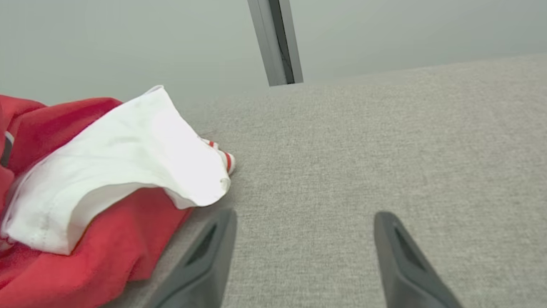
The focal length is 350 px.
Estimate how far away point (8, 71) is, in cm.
72.3
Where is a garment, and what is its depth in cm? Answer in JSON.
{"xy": [33, 197], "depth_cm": 16.8}
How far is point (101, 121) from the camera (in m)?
0.228
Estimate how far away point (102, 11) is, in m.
0.634
